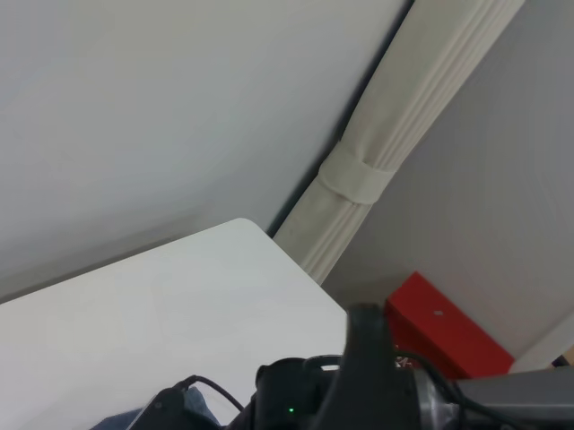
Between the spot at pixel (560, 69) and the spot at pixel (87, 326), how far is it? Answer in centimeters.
111.0
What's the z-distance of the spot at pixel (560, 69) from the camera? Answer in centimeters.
122.7
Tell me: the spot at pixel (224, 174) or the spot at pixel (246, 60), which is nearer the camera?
spot at pixel (246, 60)
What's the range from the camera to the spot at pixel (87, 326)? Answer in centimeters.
67.6
